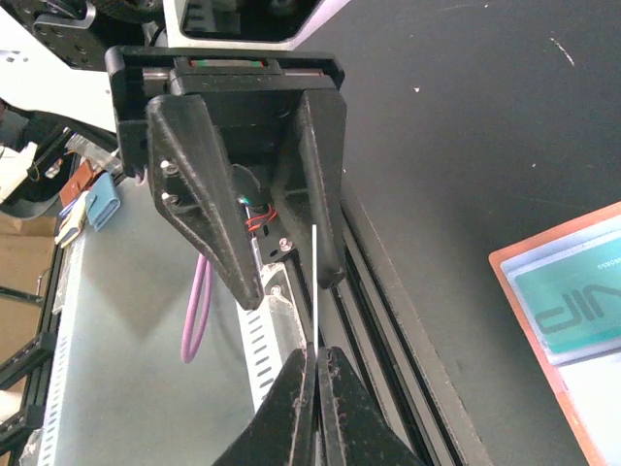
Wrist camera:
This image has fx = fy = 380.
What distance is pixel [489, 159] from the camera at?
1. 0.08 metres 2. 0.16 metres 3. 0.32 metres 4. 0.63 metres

3

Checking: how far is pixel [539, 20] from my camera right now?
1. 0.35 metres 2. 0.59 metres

1

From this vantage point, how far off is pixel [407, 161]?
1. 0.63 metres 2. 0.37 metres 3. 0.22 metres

2

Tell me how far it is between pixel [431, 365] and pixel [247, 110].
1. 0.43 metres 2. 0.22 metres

2

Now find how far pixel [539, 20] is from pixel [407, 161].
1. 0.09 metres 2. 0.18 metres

2

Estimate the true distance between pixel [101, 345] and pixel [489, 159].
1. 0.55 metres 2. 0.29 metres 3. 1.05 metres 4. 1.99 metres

1

